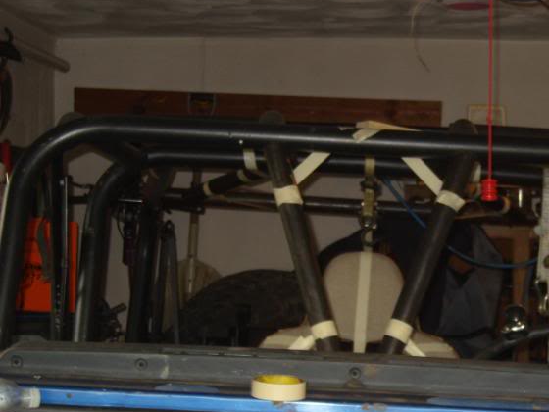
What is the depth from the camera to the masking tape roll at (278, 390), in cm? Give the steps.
Opposite edges: (250, 388), (306, 388)
Physical size across the view ≈ 8.4 cm
Size in pixels = 306 − 250 = 56 px
Focal length ≈ 1400 px
Depth = focal length × physical size ÷ size in pixels = 1400 × 8.4 ÷ 56 = 210.0 cm
